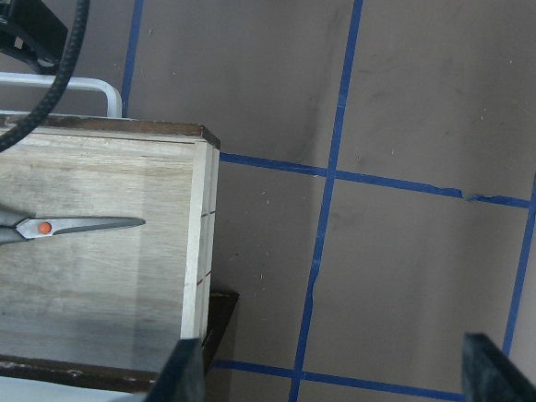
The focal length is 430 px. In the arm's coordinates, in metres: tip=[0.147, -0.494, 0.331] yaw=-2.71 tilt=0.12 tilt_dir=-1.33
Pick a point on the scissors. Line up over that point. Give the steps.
Scissors: pixel (17, 227)
Where the gripper would land: (304, 243)
Offset right in the picture ~ -0.249 m
Offset up in the picture ~ 0.033 m
Picture right, in the arm's axes = (cos(yaw), sin(yaw)) = (cos(-2.71), sin(-2.71)) = (-0.908, -0.418)
Picture up, in the arm's axes = (-sin(yaw), cos(yaw)) = (0.418, -0.908)
Move = offset right * picture right + offset up * picture up = -0.249 * (-0.908, -0.418) + 0.033 * (0.418, -0.908) = (0.240, 0.074) m
Goal = tip + move = (0.147, -0.494) + (0.240, 0.074) = (0.387, -0.420) m
Distance to move = sqrt(0.240**2 + 0.074**2) = 0.251 m
Lined up before the move (within 0.02 m)? 0.251 >= 0.02, so no
